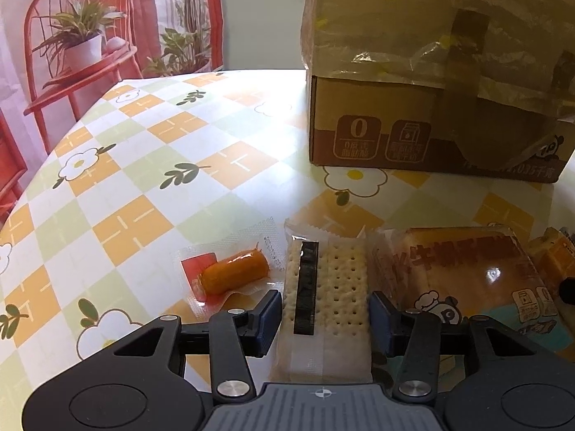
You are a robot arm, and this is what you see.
In image terms, the vertical direction the tape-wrapped cardboard box at [472, 60] must move to reach the orange sausage is down.
In this photo, the way the orange sausage must go, left or right, to reach the tape-wrapped cardboard box at [472, 60] is right.
